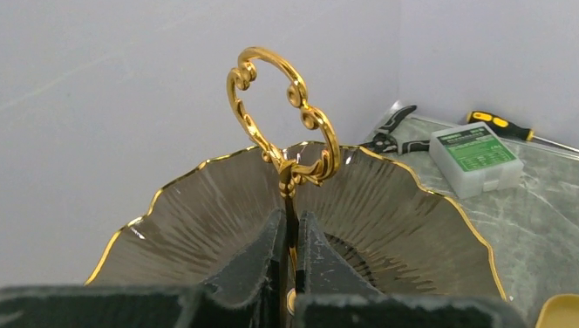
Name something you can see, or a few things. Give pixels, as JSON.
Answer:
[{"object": "gold ring handle", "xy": [279, 108]}]

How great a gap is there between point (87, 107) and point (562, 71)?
59.0 cm

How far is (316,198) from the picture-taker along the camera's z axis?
18.4 centimetres

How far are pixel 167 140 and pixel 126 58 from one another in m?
0.076

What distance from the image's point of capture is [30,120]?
24.4 cm

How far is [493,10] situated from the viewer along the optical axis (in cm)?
52.2

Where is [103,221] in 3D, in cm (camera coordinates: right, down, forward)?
(-14.6, 4.5, 30.2)

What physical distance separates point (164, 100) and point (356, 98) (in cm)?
33.3

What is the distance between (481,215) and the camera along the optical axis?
1.543 feet

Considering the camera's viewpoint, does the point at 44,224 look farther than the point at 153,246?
Yes

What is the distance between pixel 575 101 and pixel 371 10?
328mm

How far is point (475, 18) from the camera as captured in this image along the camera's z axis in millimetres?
544

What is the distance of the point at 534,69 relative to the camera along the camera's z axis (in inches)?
21.01

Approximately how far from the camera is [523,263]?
41.1cm

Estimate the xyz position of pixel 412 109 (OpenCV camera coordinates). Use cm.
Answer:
(21.8, -9.7, 65.8)

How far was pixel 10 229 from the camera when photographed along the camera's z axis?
0.252 metres

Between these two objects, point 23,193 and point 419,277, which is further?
point 23,193

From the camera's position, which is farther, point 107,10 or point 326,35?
point 326,35
